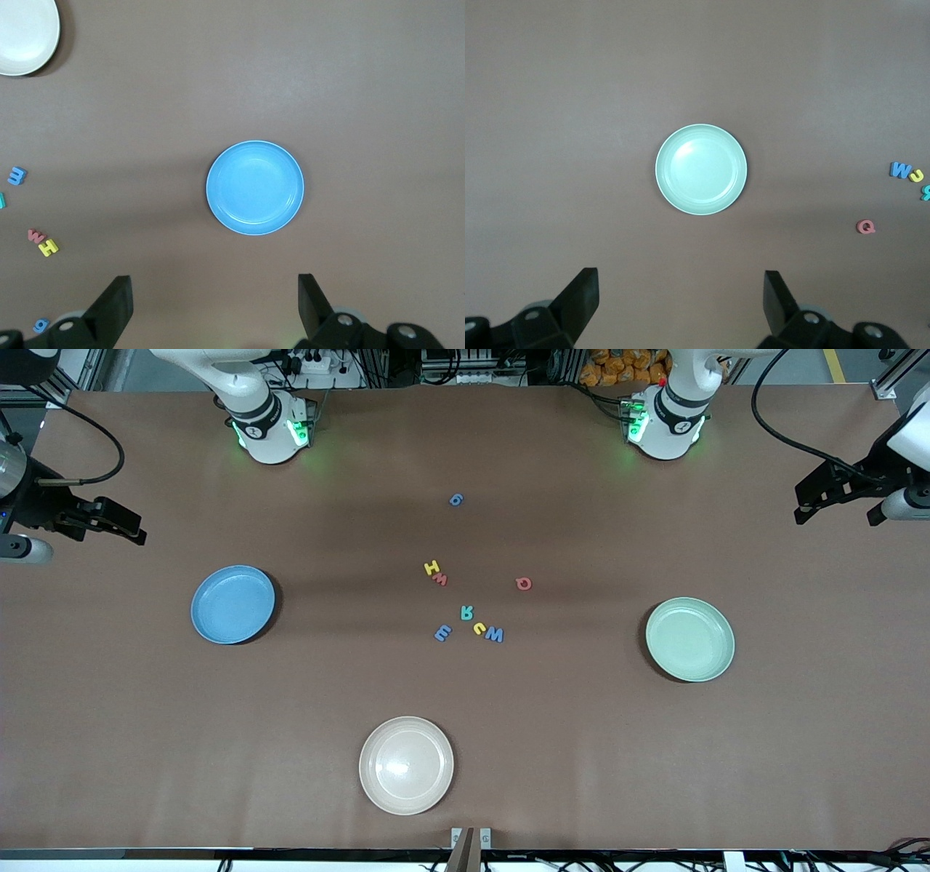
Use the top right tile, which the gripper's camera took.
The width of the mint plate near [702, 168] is 20.1cm.
